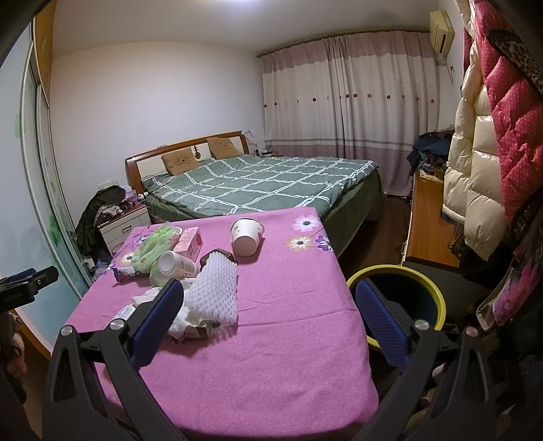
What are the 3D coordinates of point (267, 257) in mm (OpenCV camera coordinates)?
(-4, 78, 460)

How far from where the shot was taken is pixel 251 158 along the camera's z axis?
9.685 feet

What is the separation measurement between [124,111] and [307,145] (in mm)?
2827

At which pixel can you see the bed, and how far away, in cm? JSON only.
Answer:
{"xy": [265, 183], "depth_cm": 173.2}

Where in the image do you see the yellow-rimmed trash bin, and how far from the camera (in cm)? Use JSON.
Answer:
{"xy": [400, 295], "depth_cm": 41.9}

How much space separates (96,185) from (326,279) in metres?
2.578

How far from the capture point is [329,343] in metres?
0.250

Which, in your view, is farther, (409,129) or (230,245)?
(409,129)

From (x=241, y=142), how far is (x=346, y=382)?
3.451 metres

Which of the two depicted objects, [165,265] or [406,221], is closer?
[165,265]

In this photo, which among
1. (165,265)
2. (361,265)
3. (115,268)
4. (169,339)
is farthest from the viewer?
(361,265)

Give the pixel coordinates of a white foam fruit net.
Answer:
[214, 292]

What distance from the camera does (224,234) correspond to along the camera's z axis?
0.575 m

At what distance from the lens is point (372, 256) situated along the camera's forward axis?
5.447 feet

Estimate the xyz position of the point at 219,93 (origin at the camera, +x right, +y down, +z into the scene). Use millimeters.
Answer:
(-788, -2031, 2761)

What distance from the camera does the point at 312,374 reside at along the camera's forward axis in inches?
8.28

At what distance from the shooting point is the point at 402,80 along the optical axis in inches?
75.81

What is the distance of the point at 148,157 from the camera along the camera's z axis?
7.131ft

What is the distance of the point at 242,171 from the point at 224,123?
1202 mm

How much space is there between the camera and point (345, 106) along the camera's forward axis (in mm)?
2634
